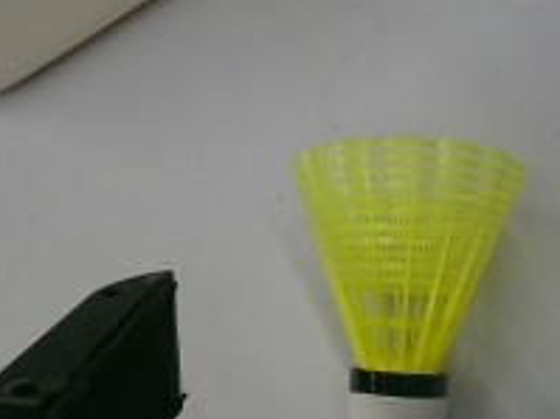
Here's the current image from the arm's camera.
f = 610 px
point column 353, row 395 distance from viewpoint (cm): 16.2
point column 536, row 395 observed depth (cm): 15.7
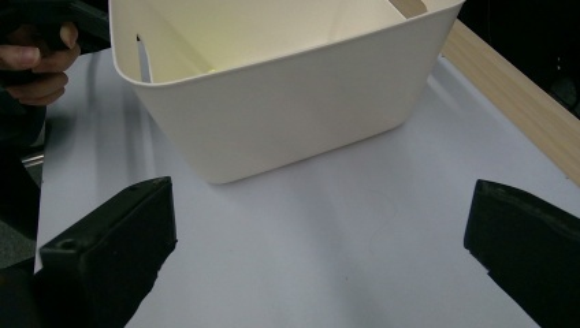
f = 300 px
point column 256, row 215 distance from viewpoint (cm): 28.5
point column 365, row 208 observed depth (cm): 28.3
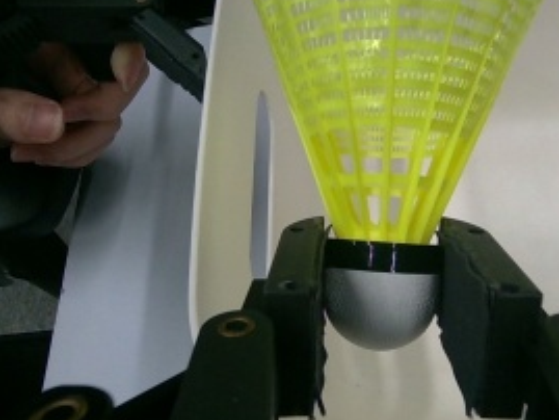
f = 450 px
point column 183, row 175 distance from viewpoint (cm): 30.9
point column 15, row 117 observed depth (cm): 18.9
